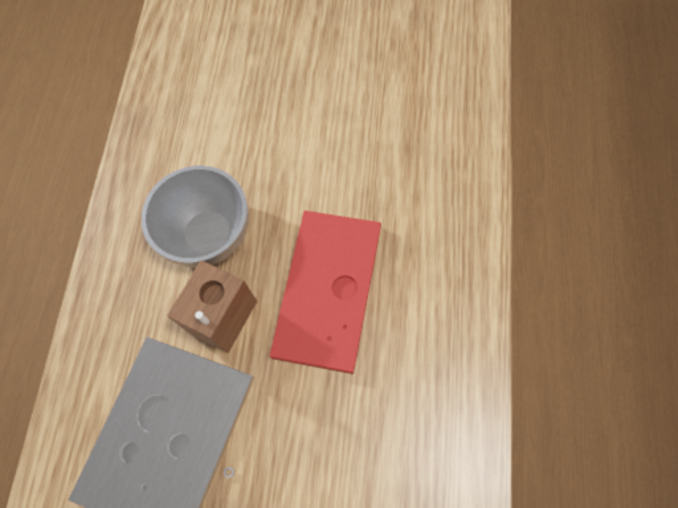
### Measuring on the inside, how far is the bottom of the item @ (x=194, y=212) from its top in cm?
5.4 cm.

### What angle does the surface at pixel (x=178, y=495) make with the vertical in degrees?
90°.

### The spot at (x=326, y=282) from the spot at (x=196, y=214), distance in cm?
18.0 cm.

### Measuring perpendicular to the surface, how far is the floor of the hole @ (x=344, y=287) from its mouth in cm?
0.7 cm.

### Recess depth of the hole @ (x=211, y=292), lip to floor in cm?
1.6 cm.

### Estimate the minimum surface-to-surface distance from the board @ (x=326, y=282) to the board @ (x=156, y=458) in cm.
2.6 cm.

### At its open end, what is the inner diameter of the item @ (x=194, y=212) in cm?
10.6 cm.

